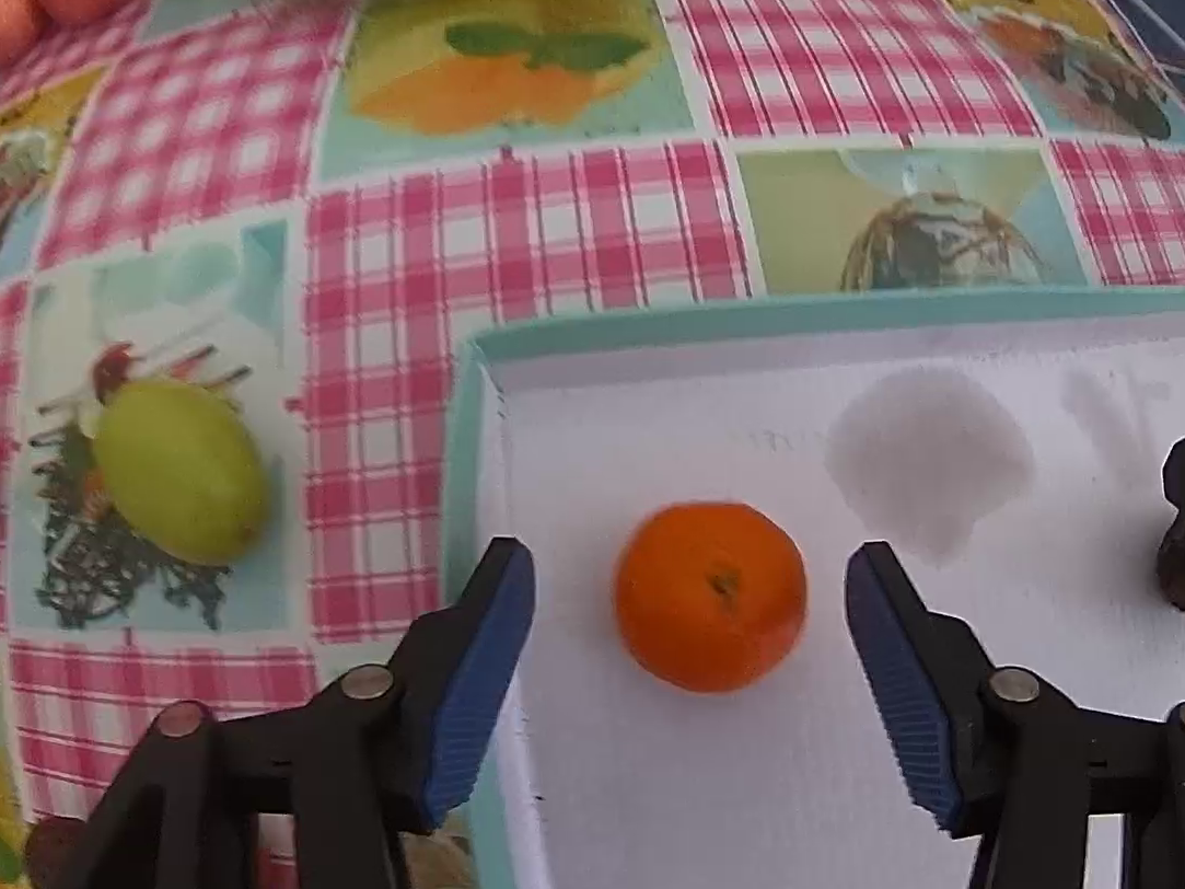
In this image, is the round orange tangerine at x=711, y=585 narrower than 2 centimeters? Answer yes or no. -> No
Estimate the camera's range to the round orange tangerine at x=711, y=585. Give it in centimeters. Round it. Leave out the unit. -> 11
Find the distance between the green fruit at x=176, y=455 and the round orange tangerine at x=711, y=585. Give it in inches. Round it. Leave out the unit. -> 4
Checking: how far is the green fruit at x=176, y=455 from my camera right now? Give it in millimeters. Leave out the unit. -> 112
